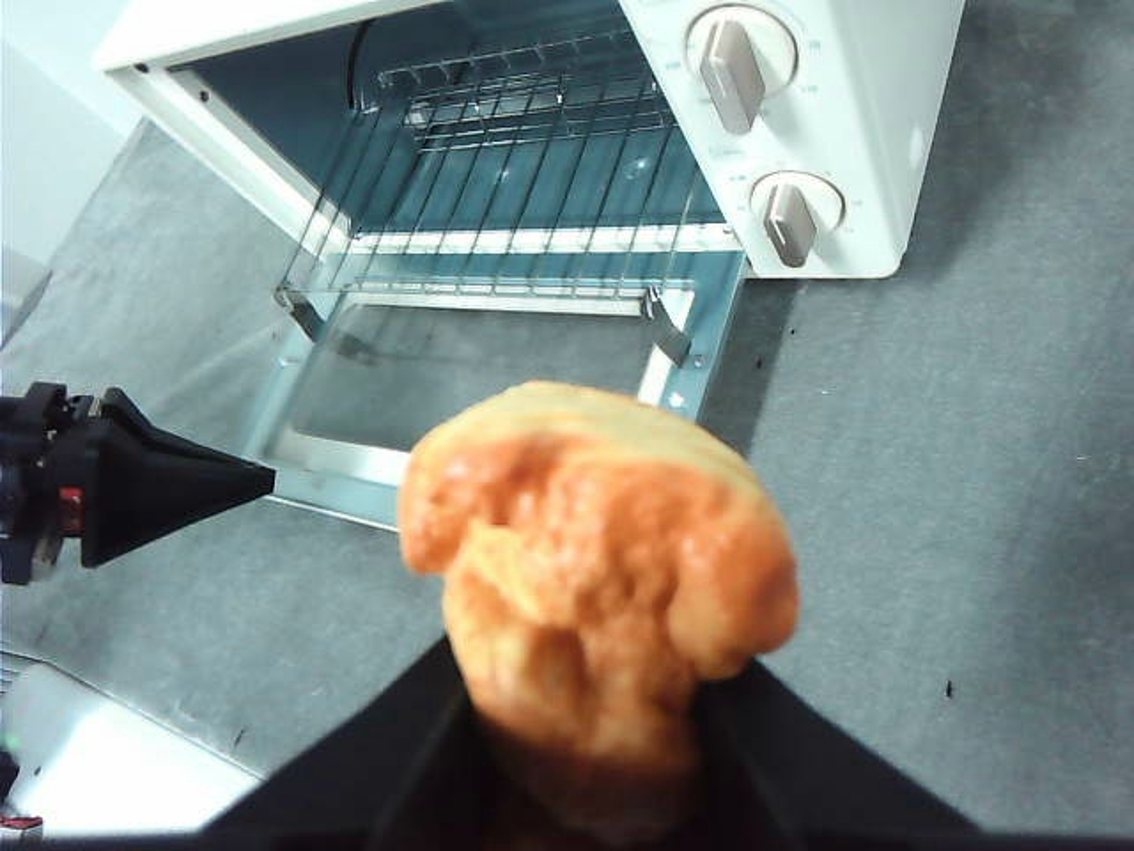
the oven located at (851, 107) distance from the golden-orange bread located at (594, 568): 0.235 meters
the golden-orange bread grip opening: 0.039 meters
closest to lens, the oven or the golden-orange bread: the golden-orange bread
